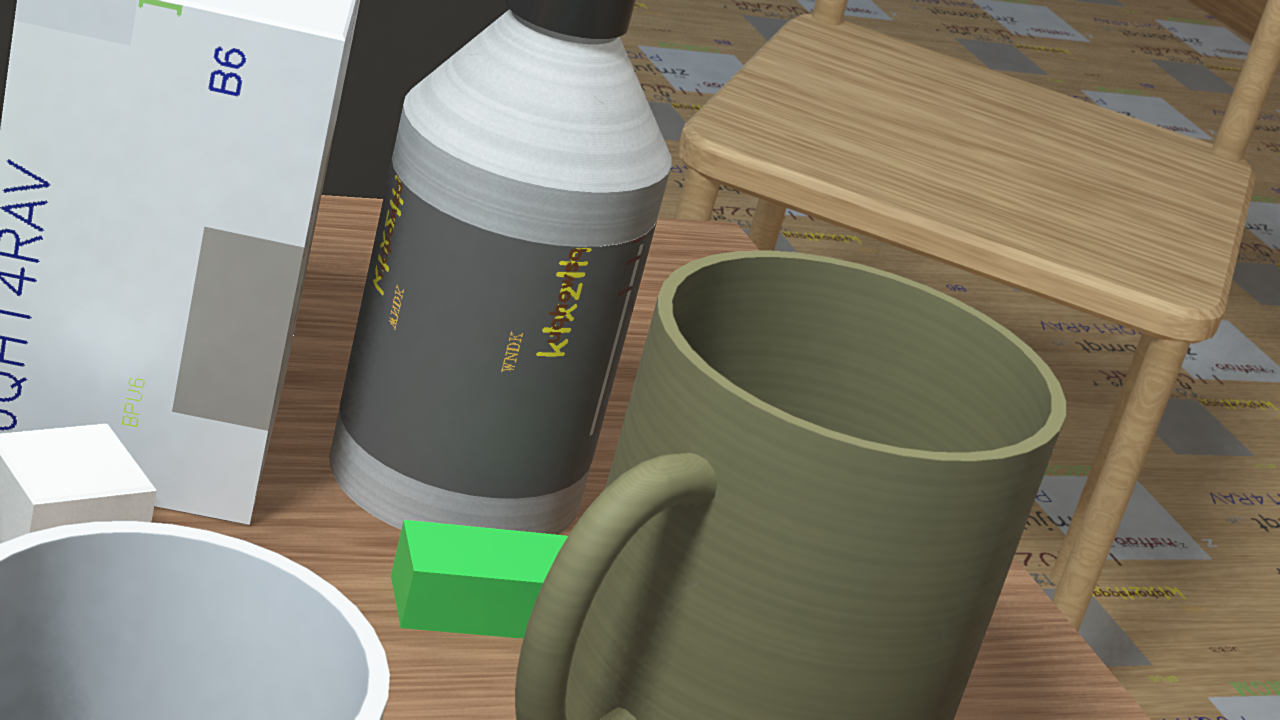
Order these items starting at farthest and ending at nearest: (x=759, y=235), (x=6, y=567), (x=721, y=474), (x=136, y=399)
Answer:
(x=759, y=235)
(x=136, y=399)
(x=721, y=474)
(x=6, y=567)

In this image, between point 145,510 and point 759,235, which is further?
point 759,235

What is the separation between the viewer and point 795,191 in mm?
1826

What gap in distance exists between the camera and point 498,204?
551 mm

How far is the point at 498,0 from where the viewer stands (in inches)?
39.13

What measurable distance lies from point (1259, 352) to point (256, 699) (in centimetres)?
269.8

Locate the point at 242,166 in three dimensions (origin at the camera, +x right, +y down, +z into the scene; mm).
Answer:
(-89, -43, 534)

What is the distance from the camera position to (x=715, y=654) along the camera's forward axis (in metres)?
0.47

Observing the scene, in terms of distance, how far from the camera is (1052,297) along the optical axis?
1797 mm

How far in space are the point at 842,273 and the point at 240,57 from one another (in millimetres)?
140

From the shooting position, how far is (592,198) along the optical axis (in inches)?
21.77

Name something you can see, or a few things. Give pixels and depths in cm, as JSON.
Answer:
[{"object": "block", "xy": [469, 577], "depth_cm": 55.1}]

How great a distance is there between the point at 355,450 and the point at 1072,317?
2393mm

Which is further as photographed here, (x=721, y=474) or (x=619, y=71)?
(x=619, y=71)

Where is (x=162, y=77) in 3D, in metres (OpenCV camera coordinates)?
(-0.105, -0.062, 0.524)

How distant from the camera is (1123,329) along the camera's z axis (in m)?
2.92

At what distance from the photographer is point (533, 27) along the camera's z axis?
0.55 metres

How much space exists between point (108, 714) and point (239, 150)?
174 millimetres
